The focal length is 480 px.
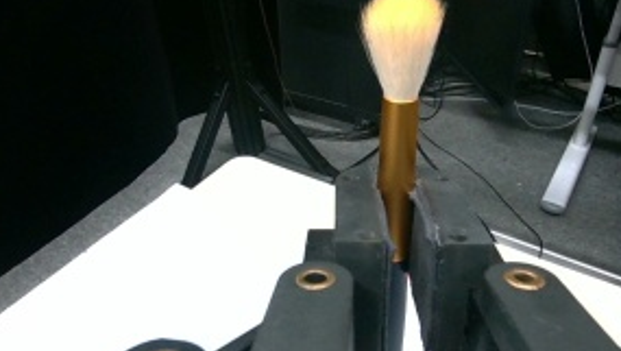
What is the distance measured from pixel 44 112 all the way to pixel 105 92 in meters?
0.182

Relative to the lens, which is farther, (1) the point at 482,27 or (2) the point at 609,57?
(1) the point at 482,27

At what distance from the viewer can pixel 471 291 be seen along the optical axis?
74mm

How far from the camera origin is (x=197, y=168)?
150.4cm

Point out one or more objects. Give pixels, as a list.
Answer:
- brush [397,138]

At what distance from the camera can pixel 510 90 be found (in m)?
1.677

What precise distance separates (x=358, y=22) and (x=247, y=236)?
3.864 ft

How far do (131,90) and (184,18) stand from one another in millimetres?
342

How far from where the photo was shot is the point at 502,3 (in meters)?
1.549

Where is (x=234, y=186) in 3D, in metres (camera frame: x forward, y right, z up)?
(0.578, -0.090, -0.013)

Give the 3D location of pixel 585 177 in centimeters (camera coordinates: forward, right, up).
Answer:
(145.4, 88.5, -0.7)

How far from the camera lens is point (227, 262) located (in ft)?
1.497

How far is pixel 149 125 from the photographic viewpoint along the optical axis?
57.29 inches

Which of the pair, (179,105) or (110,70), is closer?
(110,70)

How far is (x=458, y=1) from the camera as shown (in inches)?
68.75

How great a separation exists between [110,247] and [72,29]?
0.882 m

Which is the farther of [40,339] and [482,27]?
[482,27]

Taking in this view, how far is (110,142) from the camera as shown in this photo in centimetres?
133.0
